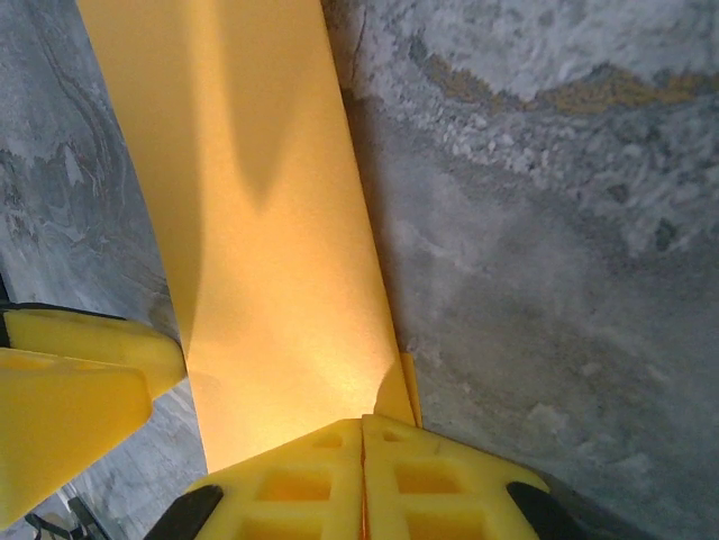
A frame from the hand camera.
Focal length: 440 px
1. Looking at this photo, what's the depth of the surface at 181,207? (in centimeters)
12.5 cm from the camera.
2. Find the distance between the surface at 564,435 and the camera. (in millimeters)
63 mm from the camera.
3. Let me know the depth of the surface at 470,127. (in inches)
Estimated at 2.4 in.
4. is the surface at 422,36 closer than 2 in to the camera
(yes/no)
no
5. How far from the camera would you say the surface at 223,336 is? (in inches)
Roughly 5.0 in from the viewpoint.
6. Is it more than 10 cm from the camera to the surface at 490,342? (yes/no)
no
